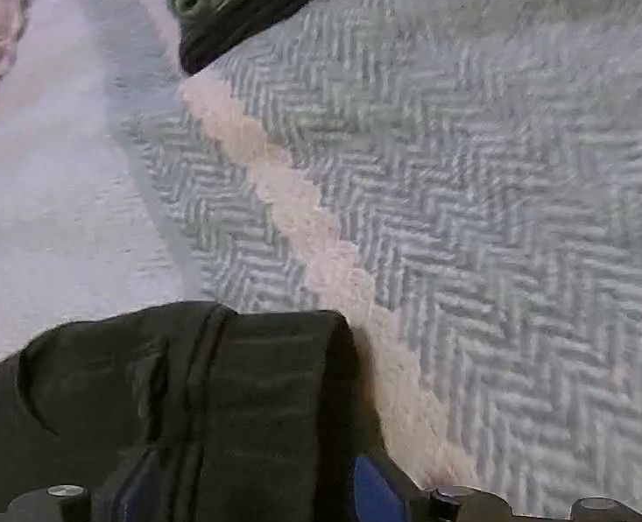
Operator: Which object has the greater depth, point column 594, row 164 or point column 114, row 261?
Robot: point column 114, row 261
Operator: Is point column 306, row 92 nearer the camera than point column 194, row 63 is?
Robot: yes
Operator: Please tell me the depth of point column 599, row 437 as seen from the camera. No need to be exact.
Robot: 16 cm
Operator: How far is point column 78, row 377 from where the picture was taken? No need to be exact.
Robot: 23 cm
